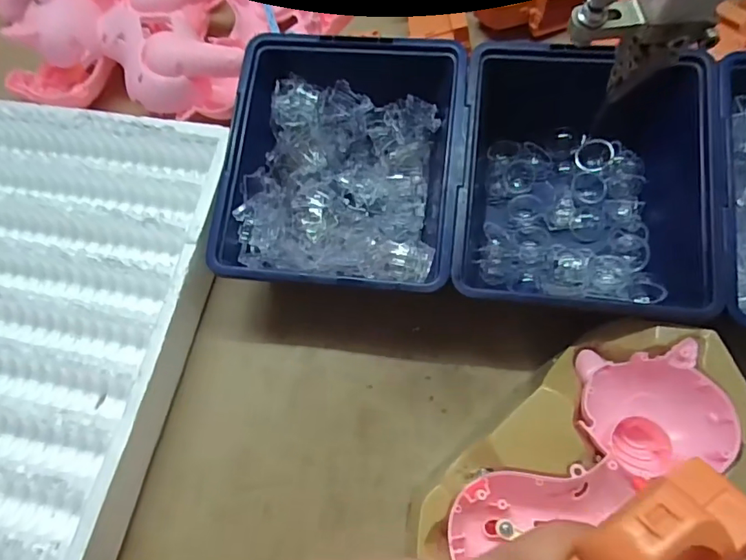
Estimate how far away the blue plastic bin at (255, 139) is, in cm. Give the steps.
Endpoints: (223, 167), (462, 167)
Real span: about 15.8 cm
Span in the image = 462 - 223 = 239 px
Focal length: about 500 px
Distance = focal length * real span / span in the image = 500 * 15.8 / 239 = 33.1 cm
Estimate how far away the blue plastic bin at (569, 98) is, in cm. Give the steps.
Endpoints: (596, 48), (596, 310)
Real span: about 16.6 cm
Span in the image = 310 - 48 = 262 px
Distance = focal length * real span / span in the image = 500 * 16.6 / 262 = 31.7 cm
